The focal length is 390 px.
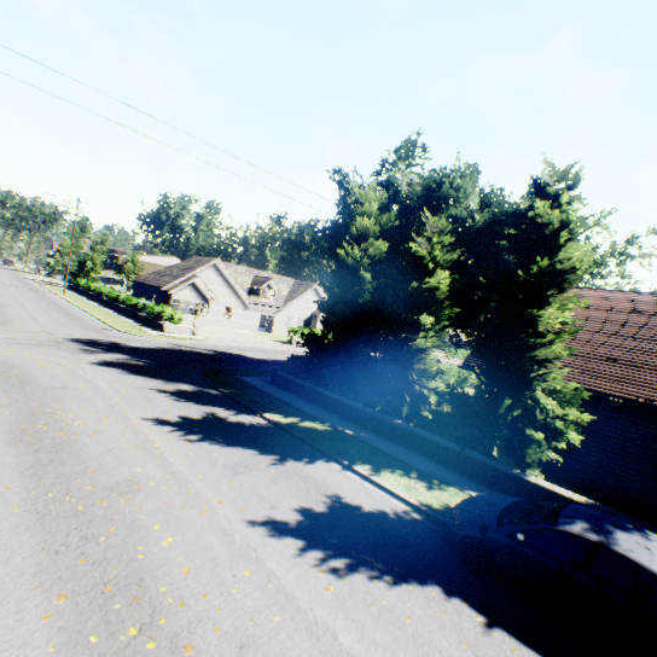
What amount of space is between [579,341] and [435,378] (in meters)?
6.11

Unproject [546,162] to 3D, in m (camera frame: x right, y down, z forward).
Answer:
(7.39, -5.60, 12.65)

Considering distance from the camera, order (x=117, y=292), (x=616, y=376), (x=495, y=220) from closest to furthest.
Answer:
(x=616, y=376)
(x=495, y=220)
(x=117, y=292)

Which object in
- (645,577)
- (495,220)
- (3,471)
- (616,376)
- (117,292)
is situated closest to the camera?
(645,577)

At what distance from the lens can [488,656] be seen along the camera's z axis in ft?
18.1

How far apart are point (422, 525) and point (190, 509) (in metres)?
5.14

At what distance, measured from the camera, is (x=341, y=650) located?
5269mm

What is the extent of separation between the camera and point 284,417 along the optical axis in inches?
592

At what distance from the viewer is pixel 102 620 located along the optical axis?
523 centimetres

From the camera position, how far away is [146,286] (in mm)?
45544

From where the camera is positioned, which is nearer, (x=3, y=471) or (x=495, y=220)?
(x=3, y=471)

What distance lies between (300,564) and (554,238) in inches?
454

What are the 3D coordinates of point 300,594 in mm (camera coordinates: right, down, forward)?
(-435, 4233, 6170)

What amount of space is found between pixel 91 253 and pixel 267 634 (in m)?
68.9

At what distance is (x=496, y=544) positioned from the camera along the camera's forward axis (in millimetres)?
7100

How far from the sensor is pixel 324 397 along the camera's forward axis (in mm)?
17568

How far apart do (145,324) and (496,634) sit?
35.3 metres

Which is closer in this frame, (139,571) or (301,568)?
(139,571)

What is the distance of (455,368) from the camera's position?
31.0 m

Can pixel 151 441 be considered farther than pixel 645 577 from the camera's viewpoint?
Yes

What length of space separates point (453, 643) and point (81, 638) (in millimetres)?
5028

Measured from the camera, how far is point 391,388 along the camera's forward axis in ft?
51.6

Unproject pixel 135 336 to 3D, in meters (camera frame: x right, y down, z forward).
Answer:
(-13.61, 0.58, 28.33)
